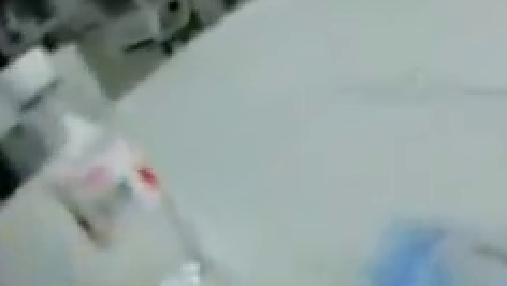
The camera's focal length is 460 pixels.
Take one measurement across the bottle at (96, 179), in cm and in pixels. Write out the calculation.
True size ≈ 5.3 cm
Endpoints: (61, 202), (141, 151)
Apparent size = √((141 − 61)² + (202 − 151)²) = 95 px
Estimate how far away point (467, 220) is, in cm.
23.4
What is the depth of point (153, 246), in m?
0.26
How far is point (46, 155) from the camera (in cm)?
22.4
